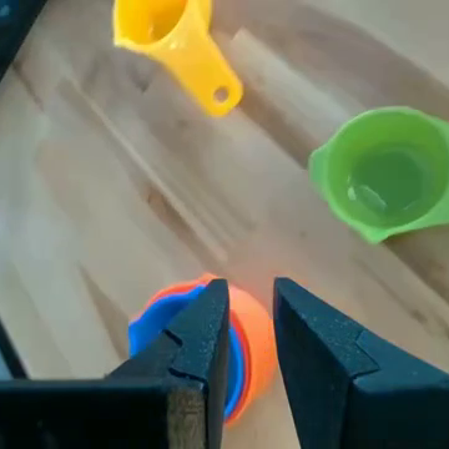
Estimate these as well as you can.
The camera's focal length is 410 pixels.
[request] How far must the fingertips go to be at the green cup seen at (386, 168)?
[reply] 16.2 cm
